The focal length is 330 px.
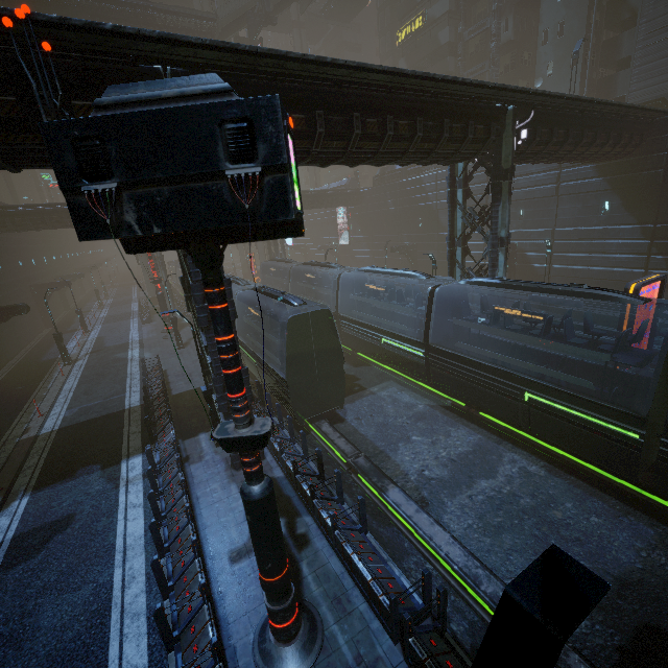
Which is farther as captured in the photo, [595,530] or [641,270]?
[641,270]

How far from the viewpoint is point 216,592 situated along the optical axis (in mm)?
7895

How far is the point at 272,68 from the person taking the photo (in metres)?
9.07

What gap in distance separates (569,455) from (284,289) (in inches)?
970

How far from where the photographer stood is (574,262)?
82.6 ft

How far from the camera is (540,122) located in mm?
15078

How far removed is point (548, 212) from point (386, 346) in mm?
18721

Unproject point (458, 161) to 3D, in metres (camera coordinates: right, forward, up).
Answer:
(5.69, 15.23, 7.88)

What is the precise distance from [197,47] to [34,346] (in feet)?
114

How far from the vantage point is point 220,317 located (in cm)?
464

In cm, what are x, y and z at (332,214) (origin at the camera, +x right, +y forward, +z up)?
(-25, 5328, 1906)

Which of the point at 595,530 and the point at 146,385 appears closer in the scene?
the point at 595,530

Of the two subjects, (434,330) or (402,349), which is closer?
(434,330)

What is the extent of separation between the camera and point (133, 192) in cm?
381

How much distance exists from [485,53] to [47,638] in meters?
56.3

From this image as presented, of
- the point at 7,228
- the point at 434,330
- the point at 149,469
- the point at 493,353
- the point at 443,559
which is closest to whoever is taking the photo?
the point at 443,559

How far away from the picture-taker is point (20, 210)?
2870cm

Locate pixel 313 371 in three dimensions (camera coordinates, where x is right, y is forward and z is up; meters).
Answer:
(-0.86, 14.16, -1.57)

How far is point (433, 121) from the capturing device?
12648mm

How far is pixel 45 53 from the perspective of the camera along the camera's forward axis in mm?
6875

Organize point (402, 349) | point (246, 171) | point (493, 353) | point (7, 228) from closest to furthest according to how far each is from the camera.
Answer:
1. point (246, 171)
2. point (493, 353)
3. point (402, 349)
4. point (7, 228)

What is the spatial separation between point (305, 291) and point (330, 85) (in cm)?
2054

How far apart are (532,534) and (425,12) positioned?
55.7 meters
